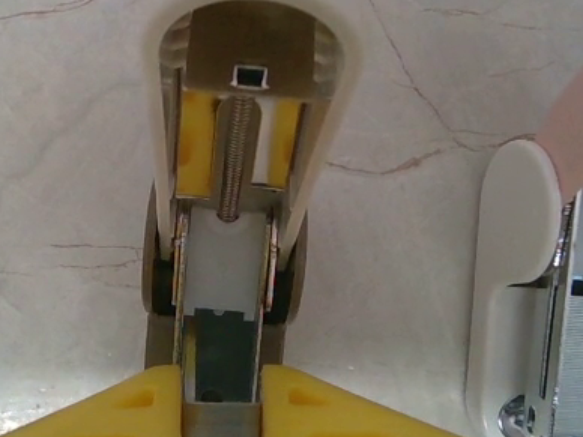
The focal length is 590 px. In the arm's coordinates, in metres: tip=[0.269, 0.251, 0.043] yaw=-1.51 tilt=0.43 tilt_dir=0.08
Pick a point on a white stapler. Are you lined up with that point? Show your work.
White stapler: at (251, 27)
Spot straight below the gripper: (218, 401)
Error right in the image: about 0.004 m
Error up in the image: about 0.052 m
Image right, in the arm's axes = (cos(yaw), sin(yaw)) = (cos(-1.51), sin(-1.51)) = (0.061, -0.998)
Image up, in the arm's axes = (-sin(yaw), cos(yaw)) = (0.998, 0.061)
Move = error right * image right + error up * image up = 0.004 * (0.061, -0.998) + 0.052 * (0.998, 0.061) = (0.052, -0.001) m
Goal = tip + move = (0.269, 0.251) + (0.052, -0.001) = (0.321, 0.250) m
Length of the move = sqrt(0.052^2 + (-0.001)^2) = 0.052 m
Lined up (within 0.02 m)? 0.052 >= 0.02, so no
